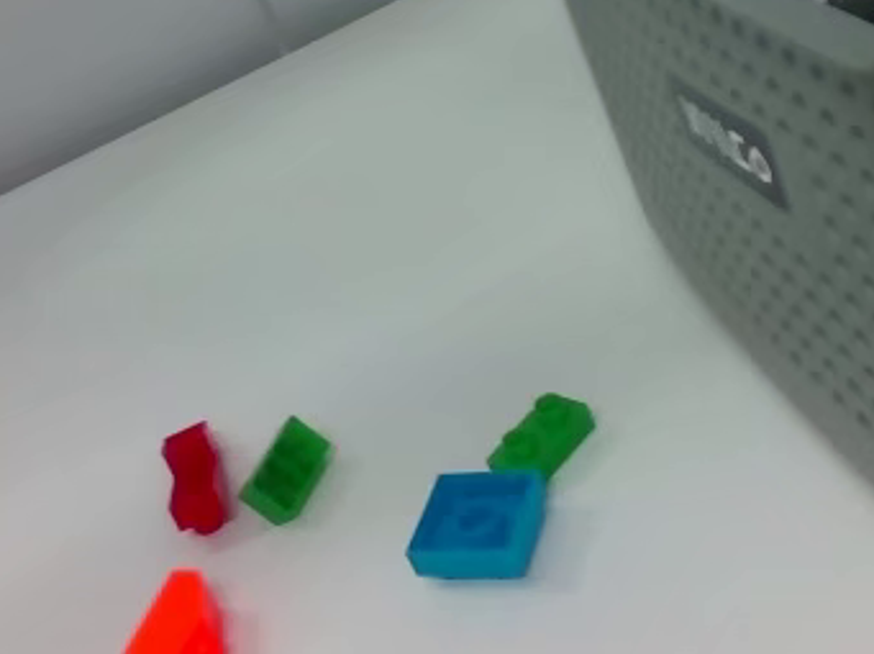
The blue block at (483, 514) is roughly 3.4 cm across.
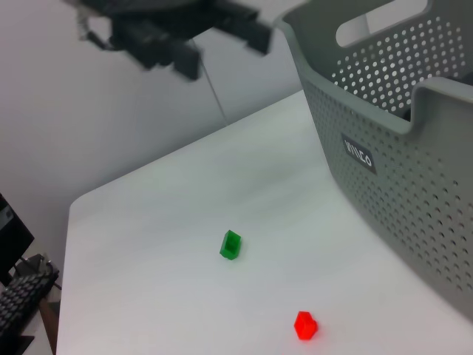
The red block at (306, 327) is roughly 1.7 cm across.
